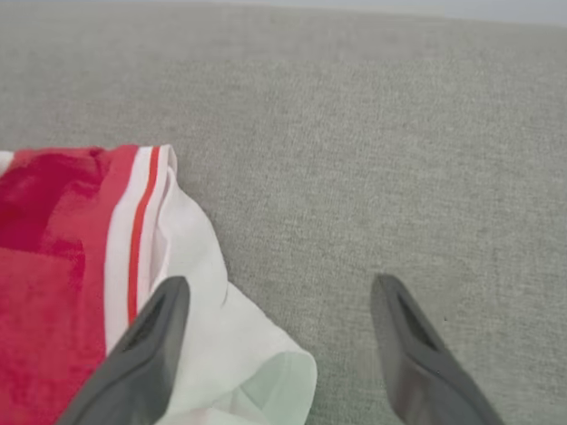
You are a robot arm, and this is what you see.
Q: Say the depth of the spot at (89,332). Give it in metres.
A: 0.155
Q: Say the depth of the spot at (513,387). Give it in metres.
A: 0.176
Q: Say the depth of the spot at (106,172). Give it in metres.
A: 0.188
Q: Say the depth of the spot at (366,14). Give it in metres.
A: 0.346
